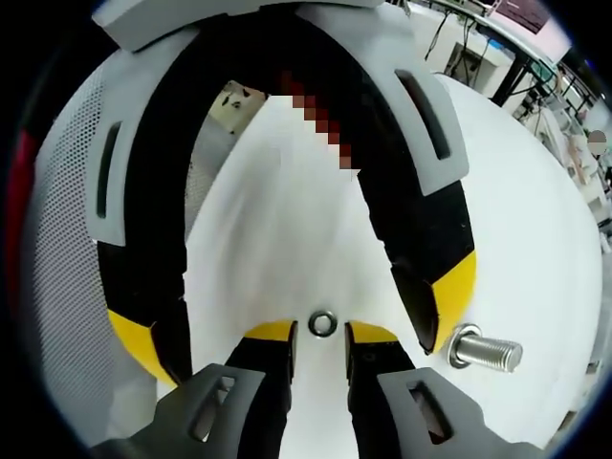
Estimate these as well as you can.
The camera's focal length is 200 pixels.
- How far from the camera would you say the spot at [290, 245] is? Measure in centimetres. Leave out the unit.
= 14.1
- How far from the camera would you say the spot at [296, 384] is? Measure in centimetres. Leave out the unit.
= 11.2
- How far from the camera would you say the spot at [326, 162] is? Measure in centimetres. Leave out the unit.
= 16.1
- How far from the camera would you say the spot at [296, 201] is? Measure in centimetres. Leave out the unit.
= 15.1
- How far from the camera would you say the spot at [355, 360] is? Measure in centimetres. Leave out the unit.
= 6.8
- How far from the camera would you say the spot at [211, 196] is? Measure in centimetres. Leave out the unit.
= 15.7
